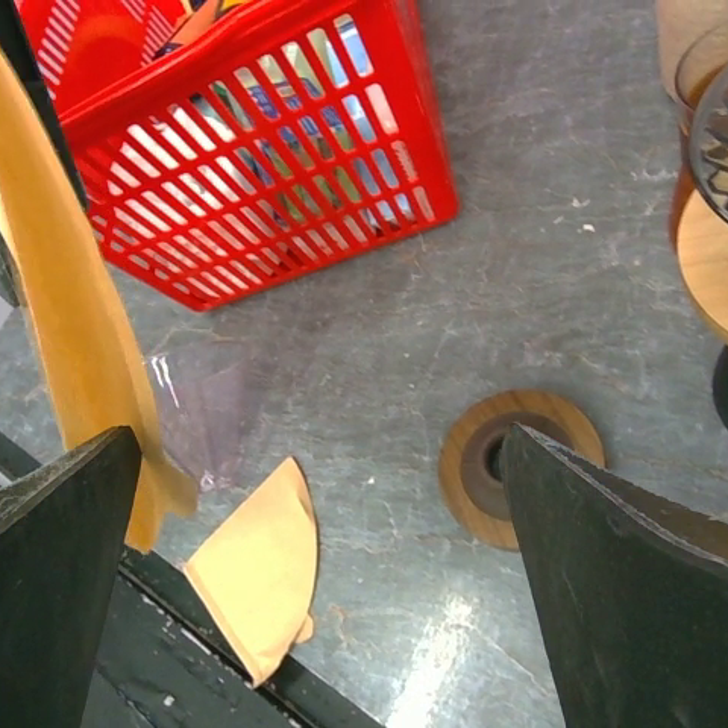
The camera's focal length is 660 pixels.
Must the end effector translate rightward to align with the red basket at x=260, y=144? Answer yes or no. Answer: no
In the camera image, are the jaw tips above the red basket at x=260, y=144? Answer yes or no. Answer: no
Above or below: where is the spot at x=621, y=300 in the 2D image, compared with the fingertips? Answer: above
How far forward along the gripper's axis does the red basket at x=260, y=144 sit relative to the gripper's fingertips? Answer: ~0.30 metres
